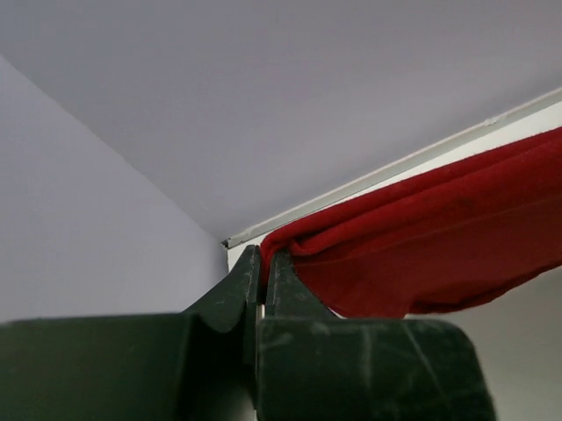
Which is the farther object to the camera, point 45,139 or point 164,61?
point 164,61

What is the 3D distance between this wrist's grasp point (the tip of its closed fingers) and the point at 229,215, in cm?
60.9

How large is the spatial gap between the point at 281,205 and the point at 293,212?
0.102ft

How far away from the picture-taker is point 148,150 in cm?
59.4

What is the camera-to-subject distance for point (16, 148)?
1.332 feet

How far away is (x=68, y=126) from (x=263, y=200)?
374 mm

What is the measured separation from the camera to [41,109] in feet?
1.537

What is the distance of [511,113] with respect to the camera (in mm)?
649

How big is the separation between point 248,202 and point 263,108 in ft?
0.727

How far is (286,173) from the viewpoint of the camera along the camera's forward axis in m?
0.686

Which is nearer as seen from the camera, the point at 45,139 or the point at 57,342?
the point at 57,342

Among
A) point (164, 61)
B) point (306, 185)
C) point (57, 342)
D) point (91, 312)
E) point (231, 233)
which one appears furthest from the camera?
point (231, 233)

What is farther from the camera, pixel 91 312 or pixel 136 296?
pixel 136 296

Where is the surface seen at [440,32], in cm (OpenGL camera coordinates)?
(24.1, 28.2, -52.2)

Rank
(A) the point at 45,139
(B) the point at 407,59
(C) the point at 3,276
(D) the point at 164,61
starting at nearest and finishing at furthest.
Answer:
(C) the point at 3,276, (A) the point at 45,139, (D) the point at 164,61, (B) the point at 407,59

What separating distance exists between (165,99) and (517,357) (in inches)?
23.96

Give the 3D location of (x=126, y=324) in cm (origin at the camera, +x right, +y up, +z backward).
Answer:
(-1.6, -1.1, -3.4)

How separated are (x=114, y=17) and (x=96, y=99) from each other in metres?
0.127

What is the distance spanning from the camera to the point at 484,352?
44.9 centimetres

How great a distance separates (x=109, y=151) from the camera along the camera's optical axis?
56.7 cm

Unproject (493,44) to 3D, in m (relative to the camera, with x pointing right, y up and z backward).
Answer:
(0.340, 0.278, -0.550)

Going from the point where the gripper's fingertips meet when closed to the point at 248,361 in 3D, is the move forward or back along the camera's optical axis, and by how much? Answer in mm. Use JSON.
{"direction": "back", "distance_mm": 87}

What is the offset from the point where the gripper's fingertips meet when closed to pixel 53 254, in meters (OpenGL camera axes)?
(-0.262, -0.030, -0.246)

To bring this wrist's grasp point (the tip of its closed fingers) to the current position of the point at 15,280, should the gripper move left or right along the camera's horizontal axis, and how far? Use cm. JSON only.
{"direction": "left", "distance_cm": 26.6}

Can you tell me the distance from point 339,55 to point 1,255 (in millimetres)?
502

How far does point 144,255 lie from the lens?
542mm

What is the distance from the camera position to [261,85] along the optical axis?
54.1 cm
